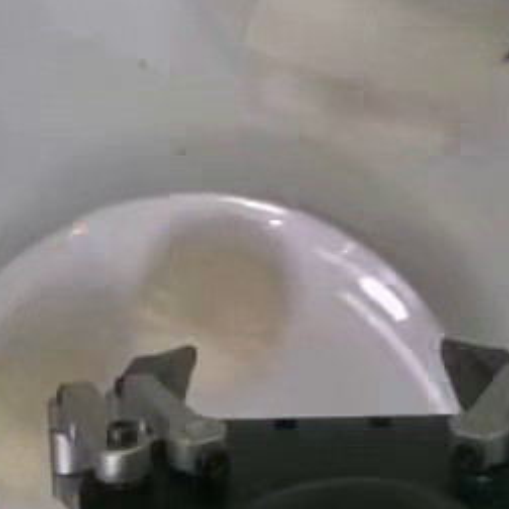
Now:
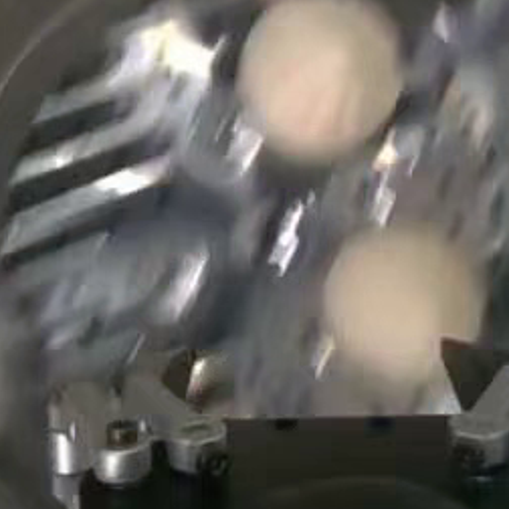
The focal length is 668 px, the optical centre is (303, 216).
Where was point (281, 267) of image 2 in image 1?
out of view
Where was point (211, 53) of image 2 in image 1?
out of view
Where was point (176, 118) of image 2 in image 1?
out of view
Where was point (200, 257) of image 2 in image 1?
out of view
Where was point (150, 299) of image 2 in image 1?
out of view
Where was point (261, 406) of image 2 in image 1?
out of view
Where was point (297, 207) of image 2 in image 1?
out of view
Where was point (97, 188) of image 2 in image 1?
out of view
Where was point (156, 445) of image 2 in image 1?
on the gripper
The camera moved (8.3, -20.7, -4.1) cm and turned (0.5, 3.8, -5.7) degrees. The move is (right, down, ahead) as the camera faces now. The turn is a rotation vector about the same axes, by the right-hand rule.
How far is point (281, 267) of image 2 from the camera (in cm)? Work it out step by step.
In image 1: out of view, so can't triangulate
Depth by eye ≈ 31.8 cm
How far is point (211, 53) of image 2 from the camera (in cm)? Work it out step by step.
In image 1: out of view, so can't triangulate
Depth by eye ≈ 32.4 cm
